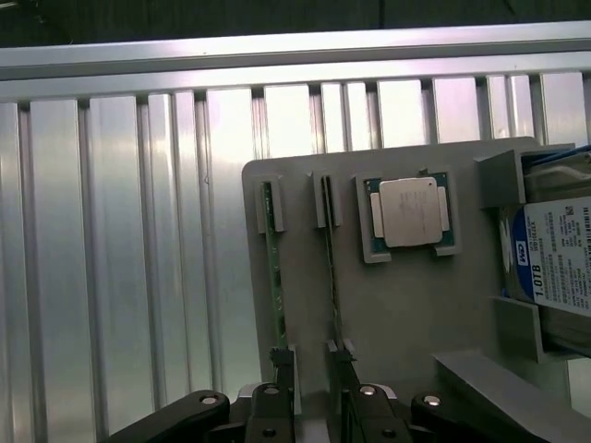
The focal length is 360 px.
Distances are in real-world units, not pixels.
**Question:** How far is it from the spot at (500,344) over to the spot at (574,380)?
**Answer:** 6.6 cm

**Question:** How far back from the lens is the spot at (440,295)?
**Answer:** 24.3 cm

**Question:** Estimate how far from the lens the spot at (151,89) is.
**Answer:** 24.8 cm

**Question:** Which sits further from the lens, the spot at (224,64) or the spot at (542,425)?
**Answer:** The spot at (224,64)

